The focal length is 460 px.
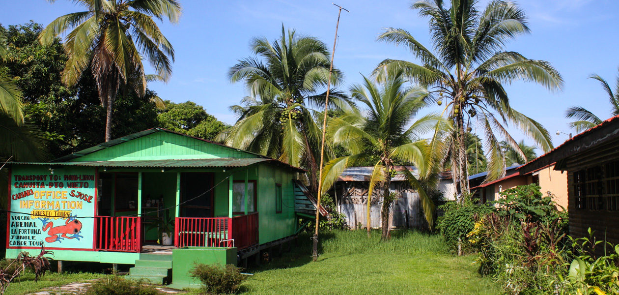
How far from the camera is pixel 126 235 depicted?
1072cm

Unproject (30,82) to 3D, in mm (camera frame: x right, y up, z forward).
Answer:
(-9785, 2281, 16219)

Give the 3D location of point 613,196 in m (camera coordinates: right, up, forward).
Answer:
(4.92, -0.80, 7.48)

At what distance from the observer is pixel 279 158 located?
1881cm

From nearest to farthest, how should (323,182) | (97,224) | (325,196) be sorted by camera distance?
(97,224)
(323,182)
(325,196)

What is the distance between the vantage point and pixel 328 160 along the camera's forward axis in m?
19.2

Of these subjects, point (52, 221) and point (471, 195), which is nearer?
point (52, 221)

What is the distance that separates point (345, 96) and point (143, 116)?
28.1 ft

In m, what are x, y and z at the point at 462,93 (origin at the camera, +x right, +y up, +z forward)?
(5.41, 1.92, 16.36)

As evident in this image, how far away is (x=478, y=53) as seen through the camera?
53.4ft

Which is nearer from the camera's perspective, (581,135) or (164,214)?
(581,135)

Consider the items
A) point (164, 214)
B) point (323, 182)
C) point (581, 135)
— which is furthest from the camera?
point (323, 182)

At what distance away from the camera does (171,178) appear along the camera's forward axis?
13383 mm

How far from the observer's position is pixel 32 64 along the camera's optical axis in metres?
16.2

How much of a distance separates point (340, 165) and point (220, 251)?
700 centimetres

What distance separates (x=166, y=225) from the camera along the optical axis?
492 inches

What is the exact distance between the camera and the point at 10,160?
13.1 metres

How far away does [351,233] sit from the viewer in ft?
58.7

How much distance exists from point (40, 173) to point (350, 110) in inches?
454

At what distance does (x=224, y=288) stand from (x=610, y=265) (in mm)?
6232

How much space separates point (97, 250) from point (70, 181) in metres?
1.84

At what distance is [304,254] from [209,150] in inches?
200
